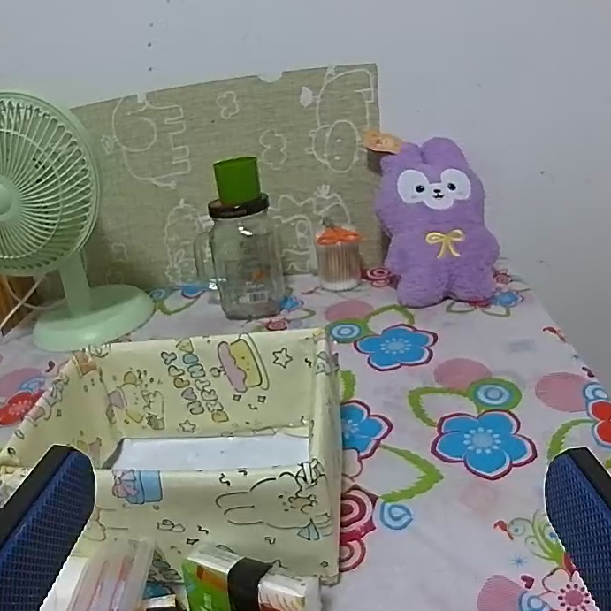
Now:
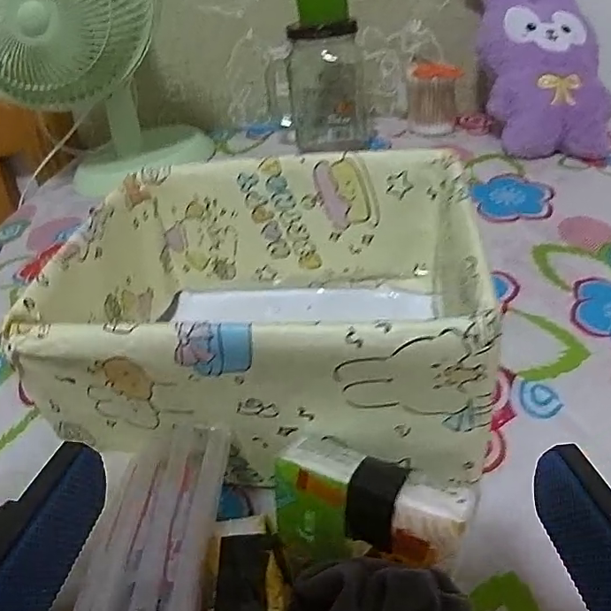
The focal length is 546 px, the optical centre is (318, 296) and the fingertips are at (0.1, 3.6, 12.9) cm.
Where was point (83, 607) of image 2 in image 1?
out of view
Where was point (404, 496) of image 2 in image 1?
[264, 581]
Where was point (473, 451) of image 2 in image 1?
[326, 554]
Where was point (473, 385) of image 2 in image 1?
[310, 509]
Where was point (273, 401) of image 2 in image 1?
[180, 521]
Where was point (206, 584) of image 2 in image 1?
out of view
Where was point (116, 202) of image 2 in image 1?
[70, 372]
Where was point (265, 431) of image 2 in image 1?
[177, 542]
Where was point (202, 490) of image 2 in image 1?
[133, 579]
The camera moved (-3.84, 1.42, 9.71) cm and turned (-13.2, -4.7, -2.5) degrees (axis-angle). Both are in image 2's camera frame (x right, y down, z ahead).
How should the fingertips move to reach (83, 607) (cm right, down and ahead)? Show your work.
Match in image 1: out of view, so can't triangulate
Depth by eye ≈ 13.2 cm
Right of the camera ≈ -7.0 cm
Down from the camera ≈ 9.3 cm
Offset = (right, down, depth) − fingertips = (-7.0, 9.3, 13.2) − (0.1, 3.6, 12.9) = (-7.1, 5.7, 0.3) cm
Would the fingertips close on that exact spot? no
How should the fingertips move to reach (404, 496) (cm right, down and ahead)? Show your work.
Match in image 1: (264, 581)
Lens distortion: too large to triangulate
Depth by eye ≈ 16.9 cm
Right of the camera ≈ 2.8 cm
Down from the camera ≈ 6.6 cm
Offset = (right, down, depth) − fingertips = (2.8, 6.6, 16.9) − (0.1, 3.6, 12.9) = (2.7, 3.0, 4.0) cm
Would the fingertips close on that exact spot? no
